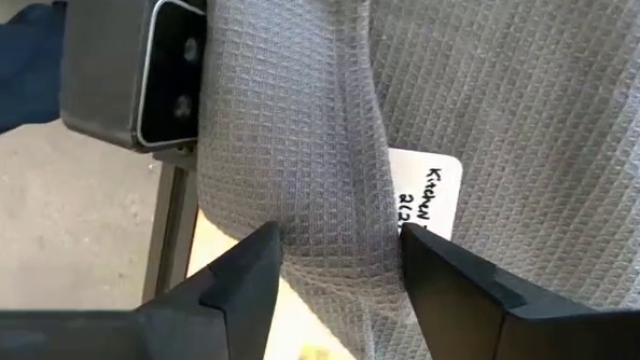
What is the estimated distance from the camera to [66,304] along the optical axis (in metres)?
1.074

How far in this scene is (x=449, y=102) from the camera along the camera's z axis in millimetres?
126

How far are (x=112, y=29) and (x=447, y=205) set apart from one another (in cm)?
12.0

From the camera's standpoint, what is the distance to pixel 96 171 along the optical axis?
95.7 centimetres

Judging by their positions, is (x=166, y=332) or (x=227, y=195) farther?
(x=227, y=195)

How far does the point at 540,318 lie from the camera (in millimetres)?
53

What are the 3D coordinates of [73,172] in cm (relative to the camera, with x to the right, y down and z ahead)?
(-68.9, -1.9, 96.6)

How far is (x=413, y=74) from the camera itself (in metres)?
0.125

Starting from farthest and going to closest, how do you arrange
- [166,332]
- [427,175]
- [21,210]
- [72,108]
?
[21,210], [427,175], [72,108], [166,332]

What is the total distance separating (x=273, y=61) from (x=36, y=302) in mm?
1389

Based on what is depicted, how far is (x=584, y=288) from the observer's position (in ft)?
0.436

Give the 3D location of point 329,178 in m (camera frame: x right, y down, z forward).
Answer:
(0.003, 0.000, 0.109)

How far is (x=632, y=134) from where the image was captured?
0.117 m

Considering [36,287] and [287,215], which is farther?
[36,287]

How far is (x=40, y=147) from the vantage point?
37.90 inches

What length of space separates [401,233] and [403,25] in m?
0.073

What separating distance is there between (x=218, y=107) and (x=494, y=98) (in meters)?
0.096

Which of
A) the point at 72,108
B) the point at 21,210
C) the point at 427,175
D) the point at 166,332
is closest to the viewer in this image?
the point at 166,332

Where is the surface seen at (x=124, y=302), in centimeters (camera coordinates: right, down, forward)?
(-59.2, 37.1, 104.4)

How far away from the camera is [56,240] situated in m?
1.024

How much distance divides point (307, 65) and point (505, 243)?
3.98 inches

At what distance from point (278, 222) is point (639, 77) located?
0.127 m
